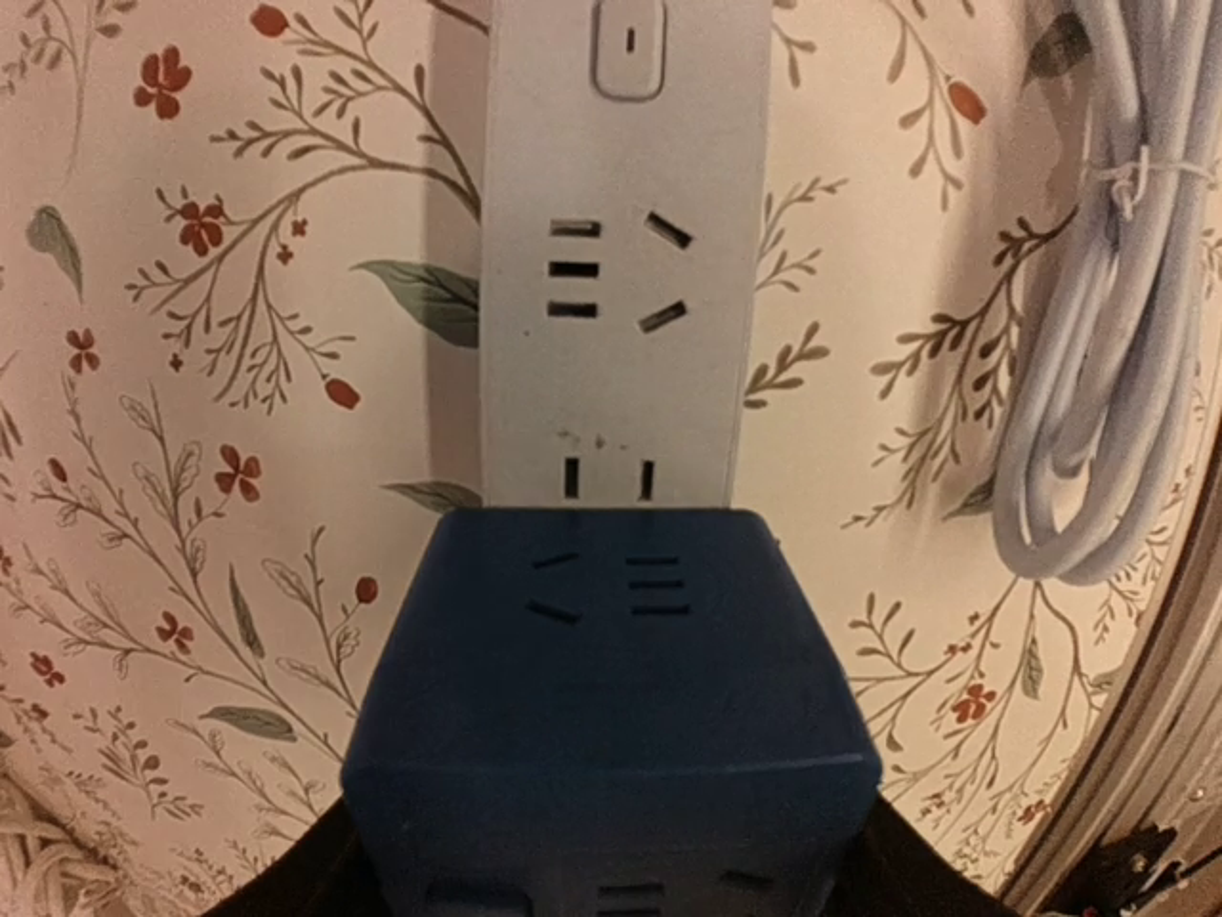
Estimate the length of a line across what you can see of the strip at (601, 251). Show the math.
True size ~ 4.3 cm
Endpoints: (482, 247), (757, 257)
Size in the image = sqrt((757 - 482)**2 + (257 - 247)**2) = 275 px
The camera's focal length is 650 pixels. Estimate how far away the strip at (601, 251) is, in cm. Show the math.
Distance = focal length * true size / size in the image = 650 * 4.3 / 275 = 10.2 cm
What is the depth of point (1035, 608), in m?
0.157
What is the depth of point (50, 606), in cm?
15.3
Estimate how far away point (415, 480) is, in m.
0.139
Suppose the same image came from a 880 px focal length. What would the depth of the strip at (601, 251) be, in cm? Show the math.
Distance = focal length * true size / size in the image = 880 * 4.3 / 275 = 13.8 cm
